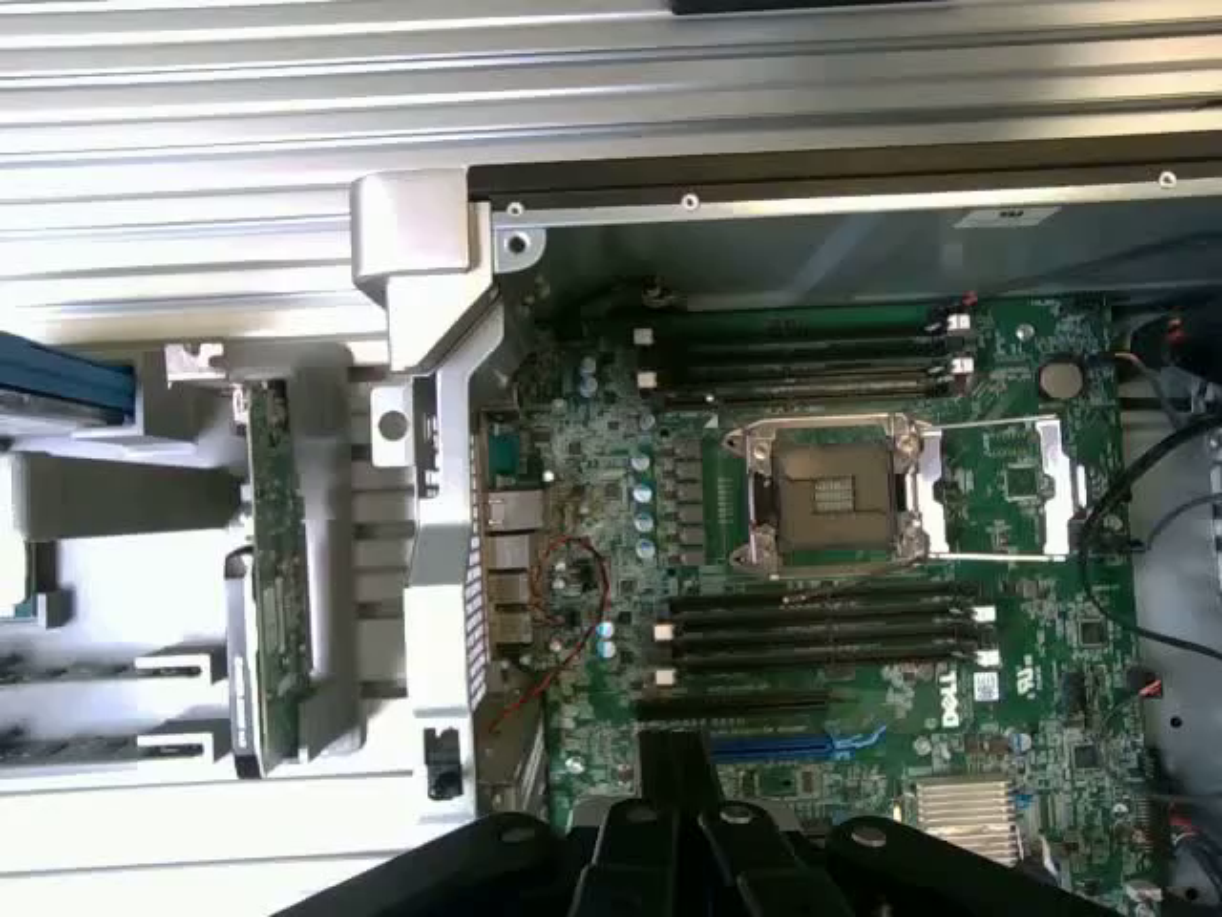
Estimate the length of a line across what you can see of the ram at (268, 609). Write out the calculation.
Real span ≈ 15.8 cm
Edges: (261, 385), (274, 767)
Span in pixels = √((274 − 261)² + (767 − 385)²) = 382 px
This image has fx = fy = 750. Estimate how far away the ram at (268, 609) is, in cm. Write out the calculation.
Distance from the camera = focal length × real span ÷ span in pixels = 750 × 15.8 ÷ 382 = 31.0 cm
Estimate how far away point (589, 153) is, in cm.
38.8
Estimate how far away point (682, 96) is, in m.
0.387
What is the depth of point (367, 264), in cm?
21.7
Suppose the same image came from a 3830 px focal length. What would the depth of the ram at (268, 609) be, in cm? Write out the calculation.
Distance from the camera = focal length × real span ÷ span in pixels = 3830 × 15.8 ÷ 382 = 158.4 cm
